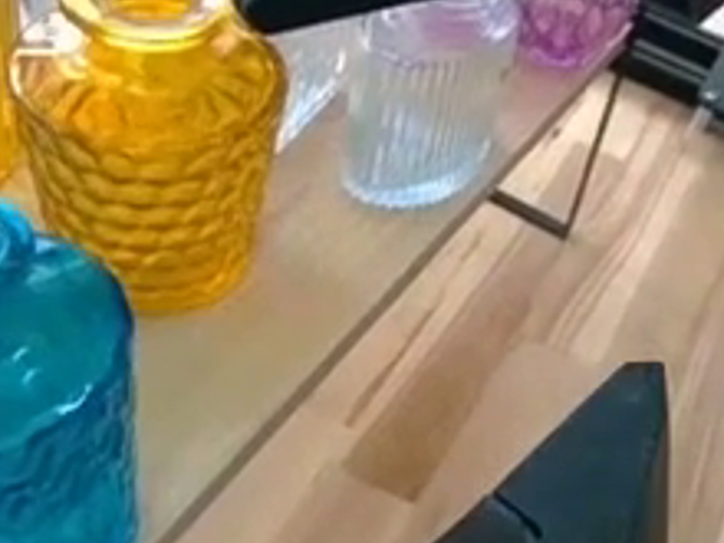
Is the point at column 659, row 44 set back farther from the camera than the point at column 176, row 166? Reply YES or NO.
=> YES.
Give the depth of the point at column 314, row 538 relative to the camera.
=> 47.3 centimetres.
Give me the depth of the point at column 330, row 393.
=> 52.5 centimetres.
Could you figure out which of the point at column 485, row 136 and the point at column 544, row 179 is farther away?
=> The point at column 544, row 179.
What depth does the camera see the point at column 630, row 340 at?
=> 56.6 centimetres.
How far are the point at column 544, row 179 and the point at column 176, row 166 from each other?
=> 37.5 centimetres.
